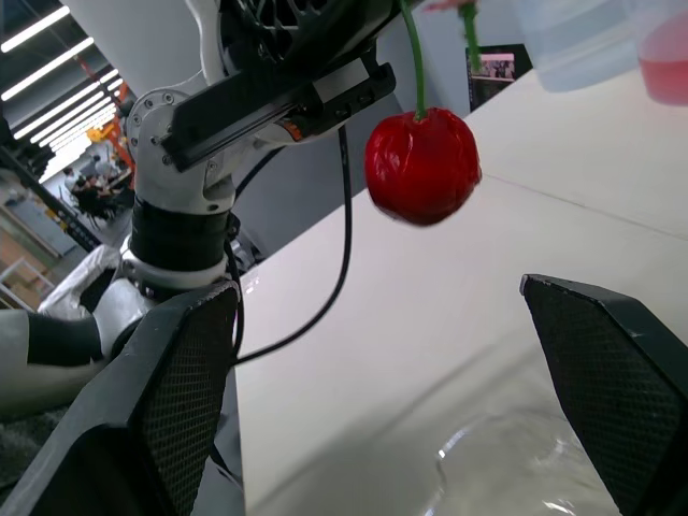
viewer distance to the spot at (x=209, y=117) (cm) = 12.3
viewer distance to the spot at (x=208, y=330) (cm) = 8.2
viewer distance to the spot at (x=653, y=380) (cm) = 6.0
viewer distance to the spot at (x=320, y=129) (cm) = 13.6
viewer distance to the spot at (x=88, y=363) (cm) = 26.3
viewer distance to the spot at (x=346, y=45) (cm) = 11.6
